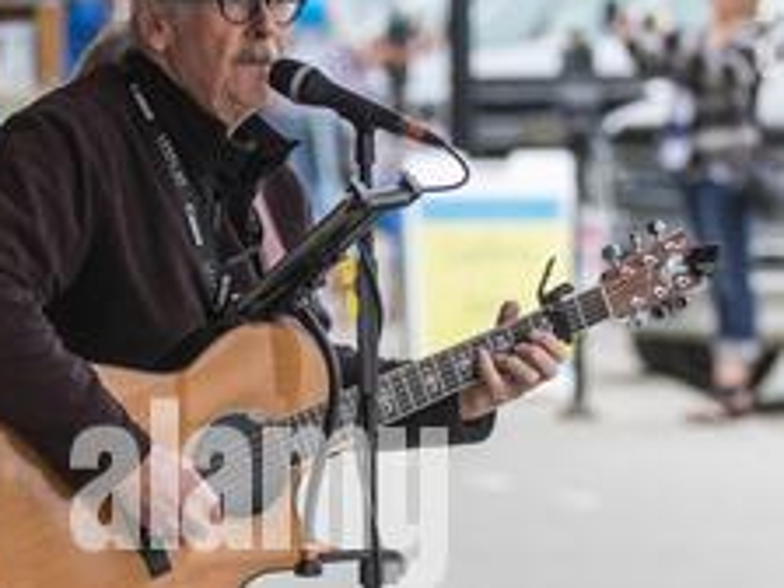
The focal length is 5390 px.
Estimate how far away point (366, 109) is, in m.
6.725
